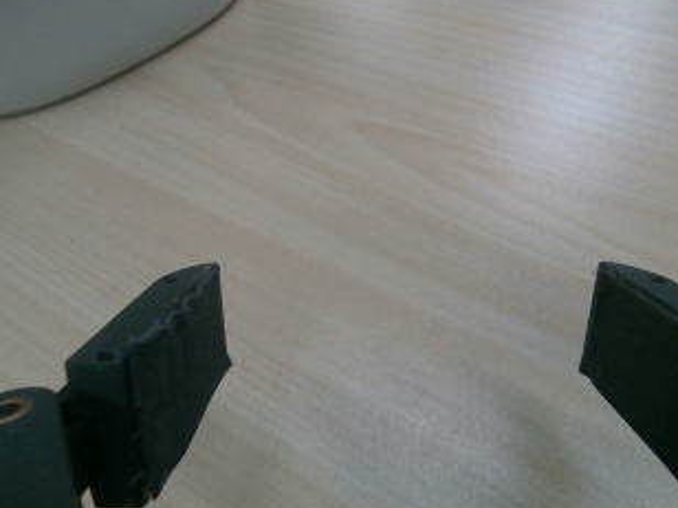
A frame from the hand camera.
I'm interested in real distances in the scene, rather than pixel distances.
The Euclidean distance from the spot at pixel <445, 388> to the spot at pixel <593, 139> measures 11.6 cm.
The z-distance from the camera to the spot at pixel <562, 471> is 11.2 cm.
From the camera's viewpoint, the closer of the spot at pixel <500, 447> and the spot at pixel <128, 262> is the spot at pixel <500, 447>.
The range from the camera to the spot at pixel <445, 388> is 12.6 cm.
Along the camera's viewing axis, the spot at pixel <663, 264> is 14.2 cm out.
